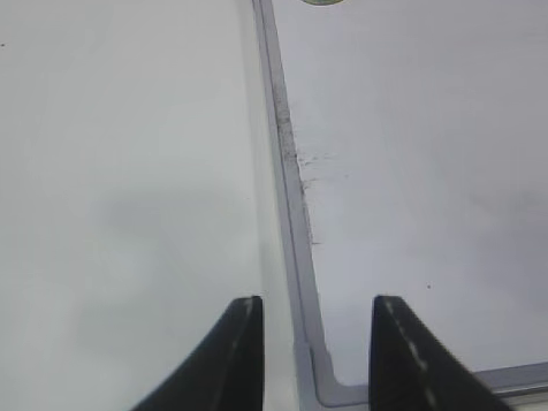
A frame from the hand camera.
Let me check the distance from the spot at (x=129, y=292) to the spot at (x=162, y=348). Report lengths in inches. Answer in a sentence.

The distance of the spot at (x=129, y=292) from the spot at (x=162, y=348) is about 1.9 inches.

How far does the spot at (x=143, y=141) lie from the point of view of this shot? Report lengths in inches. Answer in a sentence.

The image puts the spot at (x=143, y=141) at a depth of 18.4 inches.

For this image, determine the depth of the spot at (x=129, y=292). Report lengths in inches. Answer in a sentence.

Looking through the camera, the spot at (x=129, y=292) is about 15.1 inches away.

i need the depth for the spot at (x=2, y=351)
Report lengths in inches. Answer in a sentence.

The depth of the spot at (x=2, y=351) is 14.5 inches.

